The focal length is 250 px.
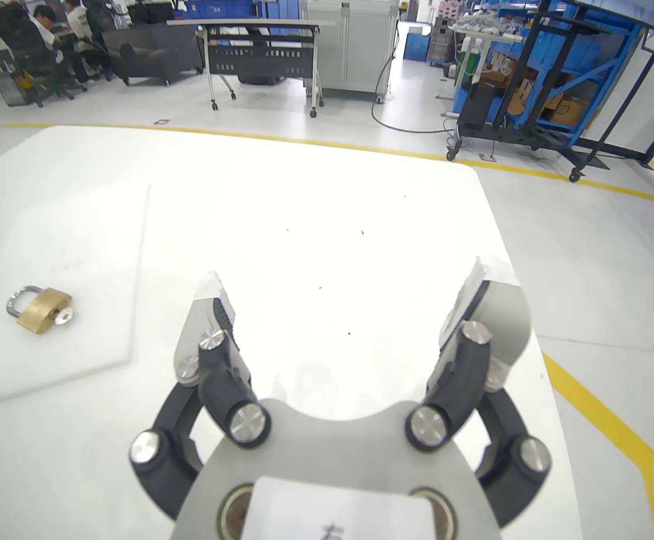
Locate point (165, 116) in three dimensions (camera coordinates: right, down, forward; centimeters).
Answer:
(-168.4, -141.6, 231.1)

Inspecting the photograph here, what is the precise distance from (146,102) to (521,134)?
3.85 m

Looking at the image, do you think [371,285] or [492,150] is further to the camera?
[492,150]

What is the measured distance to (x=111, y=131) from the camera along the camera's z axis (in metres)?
0.51

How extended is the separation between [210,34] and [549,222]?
3.16m

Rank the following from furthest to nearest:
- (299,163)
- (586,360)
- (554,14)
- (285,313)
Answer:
(554,14) → (586,360) → (299,163) → (285,313)

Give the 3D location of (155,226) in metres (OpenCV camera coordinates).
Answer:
(-0.249, -0.043, 0.330)

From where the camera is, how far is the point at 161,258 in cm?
29.5

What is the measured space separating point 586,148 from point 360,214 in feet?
9.88

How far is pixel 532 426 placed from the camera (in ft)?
0.65

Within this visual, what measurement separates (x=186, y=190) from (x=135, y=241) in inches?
4.64

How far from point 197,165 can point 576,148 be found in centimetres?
315.8

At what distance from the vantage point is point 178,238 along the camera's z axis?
319 mm

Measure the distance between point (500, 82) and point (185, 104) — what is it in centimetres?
330.4

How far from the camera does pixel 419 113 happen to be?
2.65m

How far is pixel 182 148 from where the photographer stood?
1.546ft

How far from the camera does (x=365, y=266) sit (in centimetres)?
30.5

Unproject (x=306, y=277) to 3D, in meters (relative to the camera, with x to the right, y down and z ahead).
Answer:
(-0.029, 0.024, 0.289)

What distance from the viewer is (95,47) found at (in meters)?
2.87

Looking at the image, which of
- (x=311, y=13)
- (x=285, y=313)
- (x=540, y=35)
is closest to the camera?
(x=285, y=313)

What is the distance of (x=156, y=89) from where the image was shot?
9.690ft

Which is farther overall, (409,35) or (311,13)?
(409,35)

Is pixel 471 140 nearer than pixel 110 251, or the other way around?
pixel 110 251
